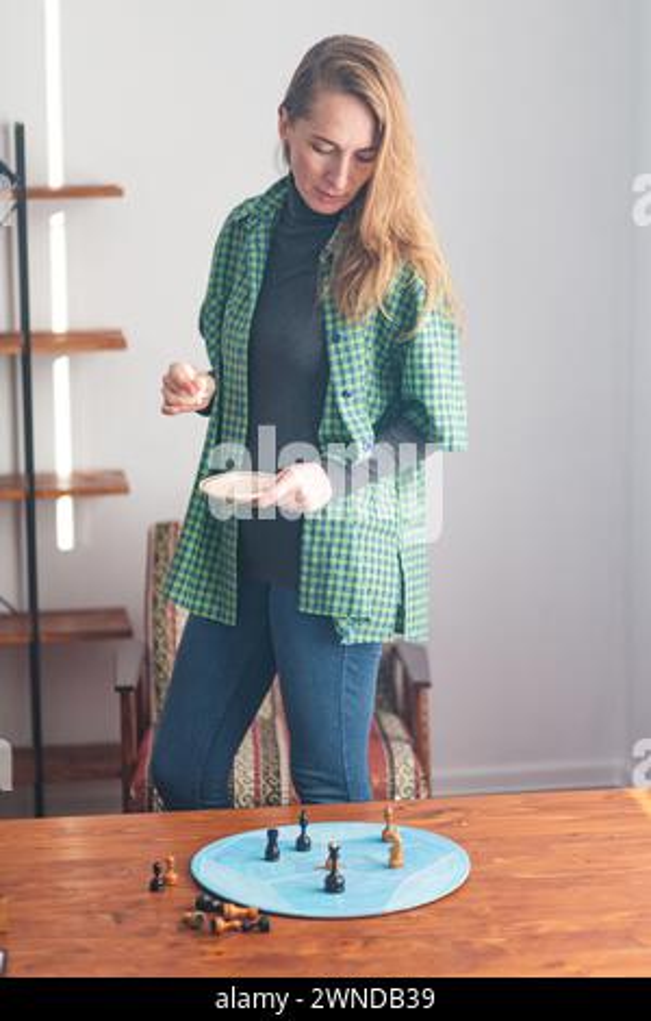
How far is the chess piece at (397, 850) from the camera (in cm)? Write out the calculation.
Edges: (396, 830), (396, 869)
Real size: about 5.3 cm
Size in pixels = 869 - 830 = 39 px
Focal length: about 2400 px
Depth = focal length * real size / size in pixels = 2400 * 5.3 / 39 = 326.2 cm
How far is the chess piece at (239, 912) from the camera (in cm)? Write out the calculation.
Edges: (222, 909), (260, 915)
Real size: about 4.9 cm
Size in pixels = sqrt((260 - 222)^2 + (915 - 909)^2) = 38 px
Depth = focal length * real size / size in pixels = 2400 * 4.9 / 38 = 309.5 cm
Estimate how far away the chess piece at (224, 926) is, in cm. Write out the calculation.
Edges: (210, 925), (241, 925)
Real size: about 3.9 cm
Size in pixels = 241 - 210 = 31 px
Depth = focal length * real size / size in pixels = 2400 * 3.9 / 31 = 301.9 cm
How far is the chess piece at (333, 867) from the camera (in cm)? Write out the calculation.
Edges: (334, 842), (334, 893)
Real size: about 6.7 cm
Size in pixels = 893 - 842 = 51 px
Depth = focal length * real size / size in pixels = 2400 * 6.7 / 51 = 315.3 cm
